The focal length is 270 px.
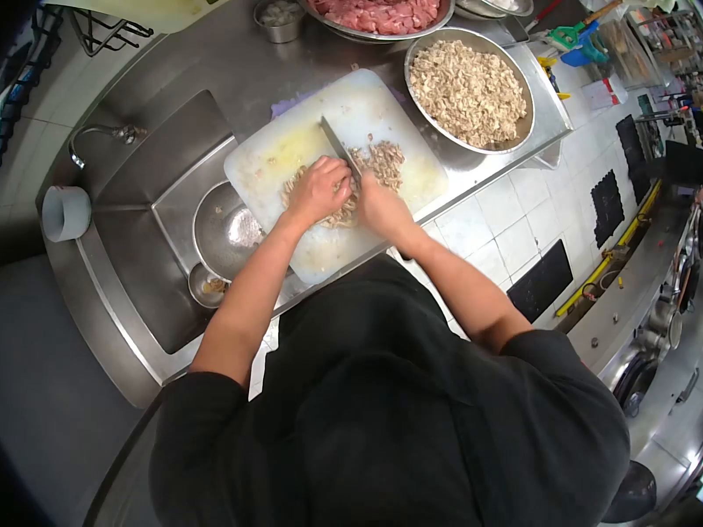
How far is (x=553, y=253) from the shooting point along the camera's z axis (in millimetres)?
1533

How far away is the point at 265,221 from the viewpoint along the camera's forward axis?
533 mm

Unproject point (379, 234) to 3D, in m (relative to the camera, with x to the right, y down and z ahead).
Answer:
(0.047, -0.049, 0.452)

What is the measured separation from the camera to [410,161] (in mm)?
541

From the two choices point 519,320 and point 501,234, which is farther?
point 501,234

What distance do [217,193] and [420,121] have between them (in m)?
0.653

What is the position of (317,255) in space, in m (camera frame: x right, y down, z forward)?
(-0.071, -0.015, 0.559)

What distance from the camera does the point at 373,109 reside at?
1.663 ft

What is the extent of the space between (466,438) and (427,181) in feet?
1.668

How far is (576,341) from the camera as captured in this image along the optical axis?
1050 millimetres

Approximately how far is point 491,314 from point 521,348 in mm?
98

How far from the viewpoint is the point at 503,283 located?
154.4 cm

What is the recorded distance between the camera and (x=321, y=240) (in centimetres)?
55.4

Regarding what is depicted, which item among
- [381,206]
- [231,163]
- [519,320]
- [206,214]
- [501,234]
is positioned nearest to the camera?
[519,320]

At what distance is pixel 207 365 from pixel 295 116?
0.490 meters

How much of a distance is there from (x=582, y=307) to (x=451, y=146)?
2186mm

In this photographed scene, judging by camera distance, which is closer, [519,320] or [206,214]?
[519,320]

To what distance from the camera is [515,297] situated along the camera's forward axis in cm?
155.4

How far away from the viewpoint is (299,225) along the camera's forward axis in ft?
1.539

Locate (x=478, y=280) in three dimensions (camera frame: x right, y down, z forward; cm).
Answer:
(19.2, 2.7, 37.8)

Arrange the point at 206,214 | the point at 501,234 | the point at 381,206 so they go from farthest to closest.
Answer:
the point at 501,234 > the point at 206,214 > the point at 381,206

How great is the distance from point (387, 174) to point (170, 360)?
747 mm

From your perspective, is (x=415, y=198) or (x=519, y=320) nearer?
(x=519, y=320)
